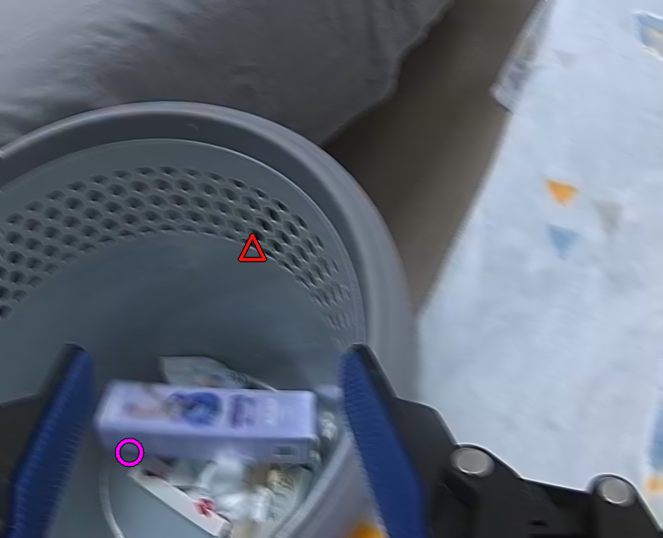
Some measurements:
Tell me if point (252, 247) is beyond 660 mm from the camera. no
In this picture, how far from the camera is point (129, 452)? It's about 363 mm away.
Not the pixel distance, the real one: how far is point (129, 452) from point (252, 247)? I get 203 mm.
